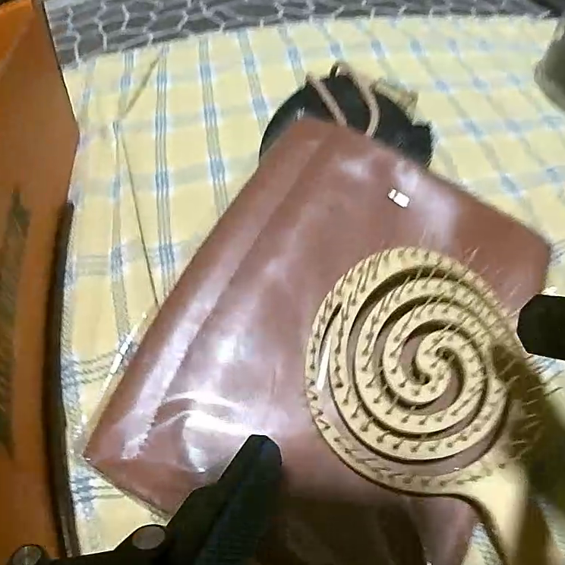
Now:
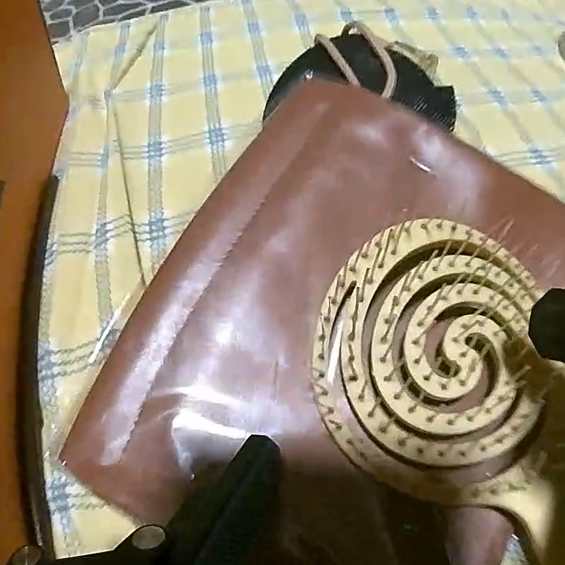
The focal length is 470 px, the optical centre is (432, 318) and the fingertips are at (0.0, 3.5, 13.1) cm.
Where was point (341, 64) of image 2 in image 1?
[329, 104]
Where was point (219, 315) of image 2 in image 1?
[223, 331]
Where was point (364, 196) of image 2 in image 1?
[350, 226]
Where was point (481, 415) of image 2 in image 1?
[448, 416]
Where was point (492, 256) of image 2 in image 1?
[460, 278]
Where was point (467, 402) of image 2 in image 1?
[436, 405]
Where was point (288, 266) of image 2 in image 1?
[283, 289]
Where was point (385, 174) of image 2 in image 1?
[367, 206]
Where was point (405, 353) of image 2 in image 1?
[383, 364]
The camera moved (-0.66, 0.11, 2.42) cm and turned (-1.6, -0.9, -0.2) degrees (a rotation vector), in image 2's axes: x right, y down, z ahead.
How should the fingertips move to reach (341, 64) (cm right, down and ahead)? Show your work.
In image 1: (329, 104)
Lens distortion: too large to triangulate
Depth ≈ 18.4 cm
Right of the camera ≈ -4.0 cm
Down from the camera ≈ -11.2 cm
From the fingertips = (right, down, depth) − fingertips = (-4.0, -11.2, 18.4) − (0.0, 3.5, 13.1) = (-4.0, -14.7, 5.3) cm
Is that point where the fingertips would close? no
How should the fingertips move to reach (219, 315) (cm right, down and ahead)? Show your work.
In image 1: (223, 331)
Lens distortion: too large to triangulate
Depth ≈ 13.7 cm
Right of the camera ≈ -6.7 cm
Down from the camera ≈ -0.1 cm
From the fingertips = (right, down, depth) − fingertips = (-6.7, -0.1, 13.7) − (0.0, 3.5, 13.1) = (-6.7, -3.6, 0.6) cm
Is that point where the fingertips would close? no
